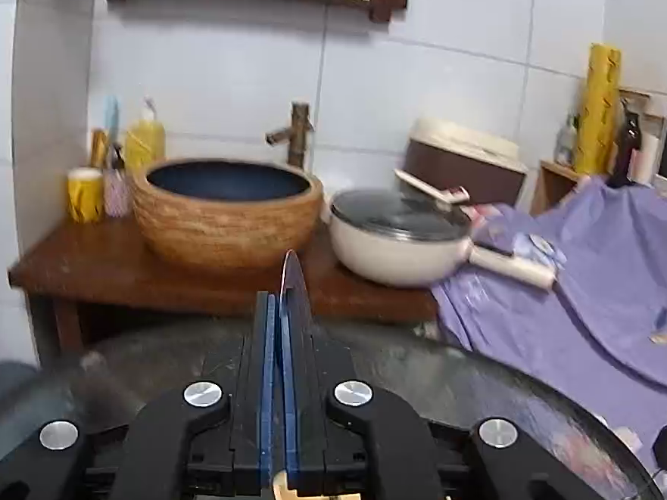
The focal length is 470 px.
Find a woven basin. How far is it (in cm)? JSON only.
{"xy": [223, 215], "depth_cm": 76.1}
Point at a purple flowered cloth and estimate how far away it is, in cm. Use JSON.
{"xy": [648, 266], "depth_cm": 72.2}
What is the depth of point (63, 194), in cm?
100.0
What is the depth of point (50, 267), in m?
0.779
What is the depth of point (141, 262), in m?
0.844
